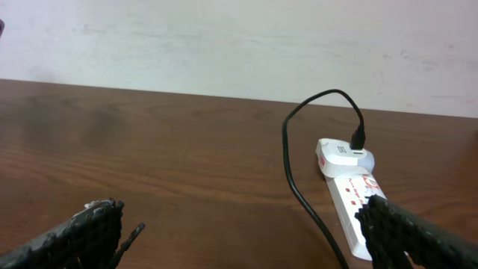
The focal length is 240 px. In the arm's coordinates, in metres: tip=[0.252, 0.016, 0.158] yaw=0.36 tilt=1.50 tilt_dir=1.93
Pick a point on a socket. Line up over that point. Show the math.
Socket: pixel (350, 190)
Going straight down, the gripper lands: below the picture
Offset right in the picture ≈ 0.152 m
Offset up in the picture ≈ 0.174 m
Picture right, in the arm's axes = (cos(yaw), sin(yaw)) = (cos(0.36), sin(0.36)) = (0.936, 0.352)
Picture up, in the arm's axes = (-sin(yaw), cos(yaw)) = (-0.352, 0.936)
Move = offset right · picture right + offset up · picture up = 0.152 · (0.936, 0.352) + 0.174 · (-0.352, 0.936) = (0.081, 0.216) m
New position = tip + move = (0.252, 0.016) + (0.081, 0.216) = (0.333, 0.232) m
Length of the move = √(0.081² + 0.216²) = 0.231 m
Lined up before moving (within 0.02 m)? 0.231 ≥ 0.02, so no
